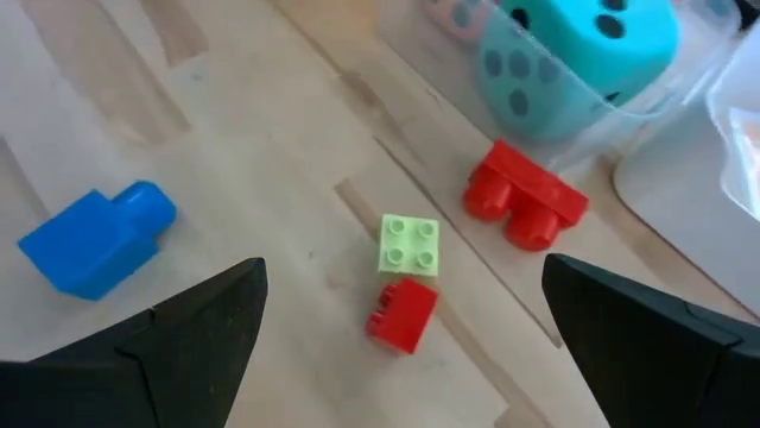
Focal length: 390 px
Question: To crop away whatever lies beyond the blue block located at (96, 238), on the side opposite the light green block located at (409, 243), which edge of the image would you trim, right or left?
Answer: left

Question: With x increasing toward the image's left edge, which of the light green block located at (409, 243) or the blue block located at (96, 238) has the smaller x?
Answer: the light green block

